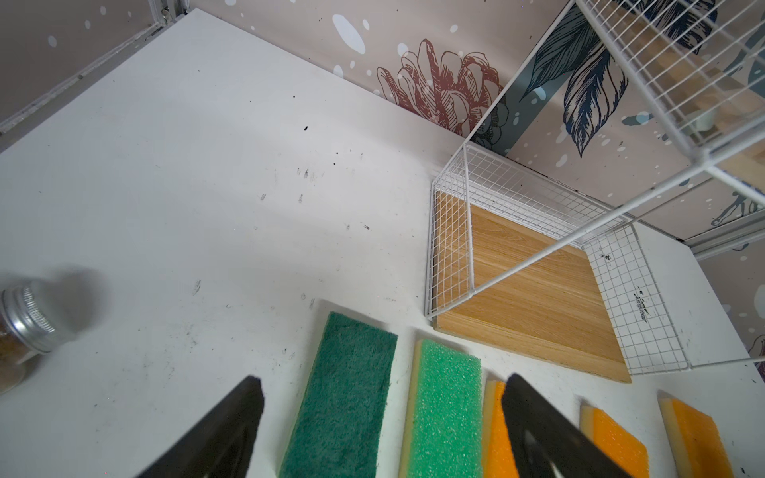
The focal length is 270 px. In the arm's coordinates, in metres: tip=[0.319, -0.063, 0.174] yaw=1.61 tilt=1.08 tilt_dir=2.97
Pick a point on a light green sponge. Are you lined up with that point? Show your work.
Light green sponge: at (449, 413)
Going straight down, the gripper lands at: (310, 407)
Offset right in the image ≈ 0.125 m
Offset up in the image ≈ -0.004 m
Image right, in the arm's axes = (cos(yaw), sin(yaw)) = (cos(1.61), sin(1.61)) = (-0.039, 0.999)
Image up, in the arm's axes = (-sin(yaw), cos(yaw)) = (-0.999, -0.039)
Move = offset right × image right + offset up × image up = 0.125 × (-0.039, 0.999) + (-0.004) × (-0.999, -0.039) = (-0.001, 0.125) m
Target = tip + move = (0.319, -0.063) + (-0.001, 0.125) = (0.318, 0.062) m
Length of the move = √((-0.001)² + 0.125²) = 0.125 m
Lined up (within 0.02 m)? 0.125 ≥ 0.02, so no
